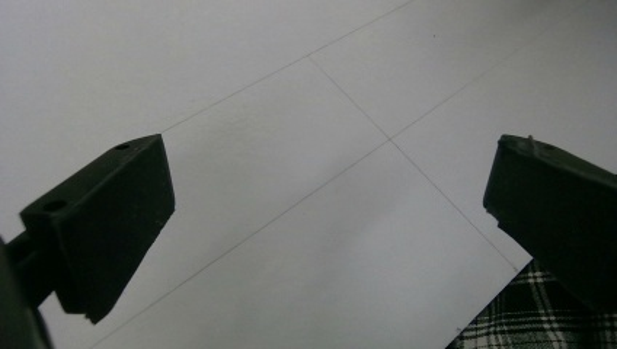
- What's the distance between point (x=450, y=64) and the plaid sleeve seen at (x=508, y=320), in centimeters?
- Somewhere around 18.2 cm.
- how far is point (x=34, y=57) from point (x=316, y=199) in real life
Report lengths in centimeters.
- It's about 23.4 cm.
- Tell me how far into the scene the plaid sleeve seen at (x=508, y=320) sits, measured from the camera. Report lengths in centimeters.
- 16.7 cm, roughly.
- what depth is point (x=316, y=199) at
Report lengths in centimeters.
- Maybe 19.3 cm.
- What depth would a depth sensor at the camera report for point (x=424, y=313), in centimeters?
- The depth is 16.8 cm.
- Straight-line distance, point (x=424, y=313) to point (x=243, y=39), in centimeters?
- I'd say 22.7 cm.
